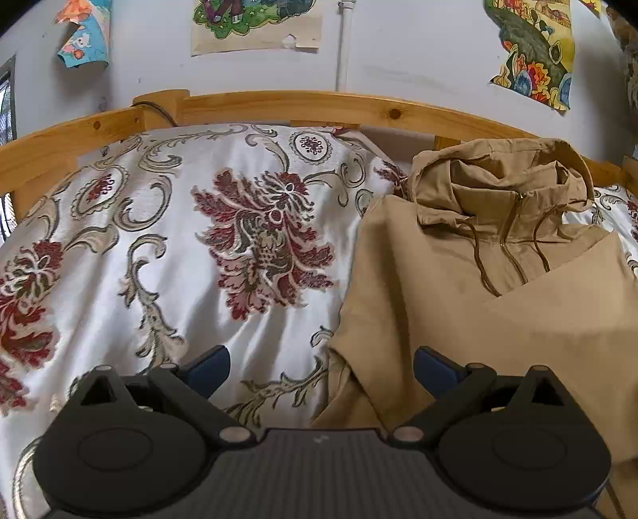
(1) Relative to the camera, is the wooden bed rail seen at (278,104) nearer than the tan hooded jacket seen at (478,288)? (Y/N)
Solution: N
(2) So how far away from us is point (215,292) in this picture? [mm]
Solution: 220 mm, roughly.
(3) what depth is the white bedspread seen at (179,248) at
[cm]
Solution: The depth is 22 cm.
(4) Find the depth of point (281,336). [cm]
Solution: Estimated at 24 cm.
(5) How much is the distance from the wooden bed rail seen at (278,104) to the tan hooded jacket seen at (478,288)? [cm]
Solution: Approximately 42 cm.
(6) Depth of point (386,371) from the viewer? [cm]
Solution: 22 cm, roughly.
